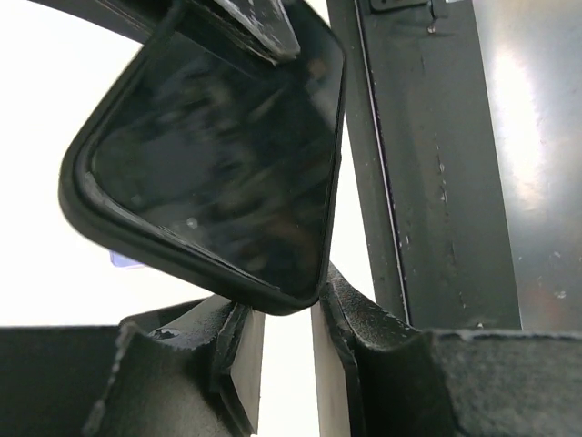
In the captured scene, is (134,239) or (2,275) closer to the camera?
(134,239)

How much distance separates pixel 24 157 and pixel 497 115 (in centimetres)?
55.7

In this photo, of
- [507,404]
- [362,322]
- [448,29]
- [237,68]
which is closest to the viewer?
[507,404]

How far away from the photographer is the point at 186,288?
41.1 centimetres

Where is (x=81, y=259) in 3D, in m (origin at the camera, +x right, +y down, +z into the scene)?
(-0.247, 0.045, 0.415)

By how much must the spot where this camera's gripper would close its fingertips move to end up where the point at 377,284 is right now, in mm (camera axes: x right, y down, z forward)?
(99, 54, 260)

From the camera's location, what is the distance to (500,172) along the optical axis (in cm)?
40.5

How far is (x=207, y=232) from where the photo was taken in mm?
87

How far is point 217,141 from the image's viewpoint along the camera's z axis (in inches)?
3.94

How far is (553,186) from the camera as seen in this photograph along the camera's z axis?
40.4 cm

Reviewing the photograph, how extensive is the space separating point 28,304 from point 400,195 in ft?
1.492

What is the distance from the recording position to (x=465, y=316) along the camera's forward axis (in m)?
0.403

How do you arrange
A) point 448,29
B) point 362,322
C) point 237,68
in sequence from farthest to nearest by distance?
point 448,29
point 237,68
point 362,322

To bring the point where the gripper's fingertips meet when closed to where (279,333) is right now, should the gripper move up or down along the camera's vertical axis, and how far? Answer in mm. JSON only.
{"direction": "down", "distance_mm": 110}

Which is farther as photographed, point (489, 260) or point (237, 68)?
point (489, 260)

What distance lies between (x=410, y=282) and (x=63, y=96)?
0.462 meters

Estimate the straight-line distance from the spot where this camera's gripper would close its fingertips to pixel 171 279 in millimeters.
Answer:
301

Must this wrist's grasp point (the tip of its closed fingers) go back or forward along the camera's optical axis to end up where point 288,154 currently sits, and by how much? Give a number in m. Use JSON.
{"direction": "back", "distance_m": 0.035}

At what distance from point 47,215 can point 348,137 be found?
0.366 m

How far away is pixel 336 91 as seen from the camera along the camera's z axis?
0.482ft

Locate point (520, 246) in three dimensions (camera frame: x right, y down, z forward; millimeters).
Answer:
(262, 28, 403)

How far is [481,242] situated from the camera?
0.405 m

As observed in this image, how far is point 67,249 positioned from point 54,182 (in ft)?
0.267

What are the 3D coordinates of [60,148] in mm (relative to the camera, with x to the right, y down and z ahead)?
(-274, -87, 418)

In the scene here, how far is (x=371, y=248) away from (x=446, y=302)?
4.14 inches

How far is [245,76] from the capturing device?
4.64 inches
